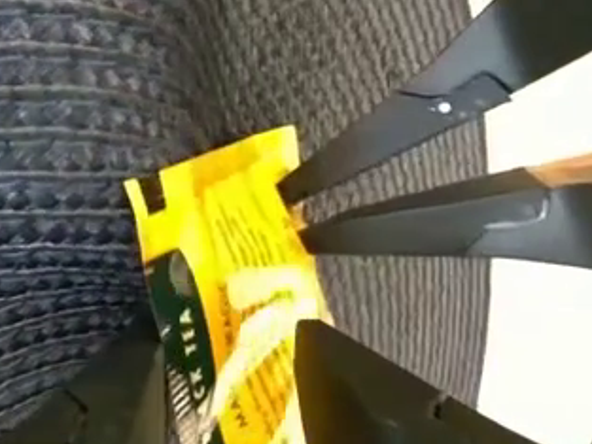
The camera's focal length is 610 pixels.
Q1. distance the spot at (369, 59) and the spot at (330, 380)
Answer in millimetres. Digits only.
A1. 103

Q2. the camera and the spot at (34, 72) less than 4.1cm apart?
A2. No.

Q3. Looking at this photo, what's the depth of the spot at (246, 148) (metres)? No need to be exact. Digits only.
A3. 0.13

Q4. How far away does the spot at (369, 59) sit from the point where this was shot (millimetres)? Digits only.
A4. 167

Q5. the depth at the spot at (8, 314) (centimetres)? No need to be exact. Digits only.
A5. 10

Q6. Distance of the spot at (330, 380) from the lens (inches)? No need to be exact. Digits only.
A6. 3

